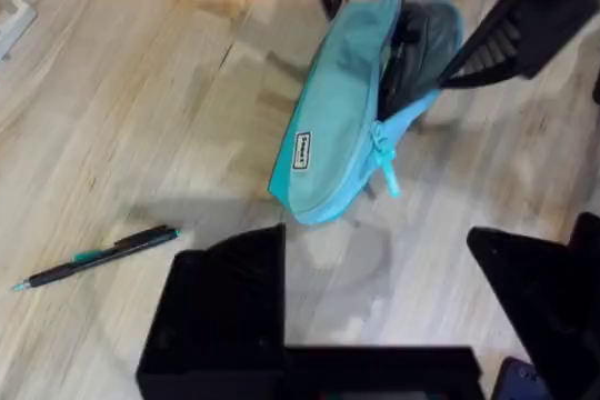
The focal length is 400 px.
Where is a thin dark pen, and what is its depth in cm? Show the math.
Location: (101, 258)
Endpoints: (15, 285), (176, 229)
Apparent size = sqrt((176 - 15)**2 + (285 - 229)**2) = 170 px
Physical size ~ 14.6 cm
Distance from the camera = focal length * physical size / apparent size = 400 * 14.6 / 170 = 34.4 cm
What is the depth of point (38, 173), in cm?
36.3
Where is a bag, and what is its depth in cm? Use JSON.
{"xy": [340, 122], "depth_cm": 33.1}
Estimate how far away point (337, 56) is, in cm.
34.5
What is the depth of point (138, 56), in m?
0.386
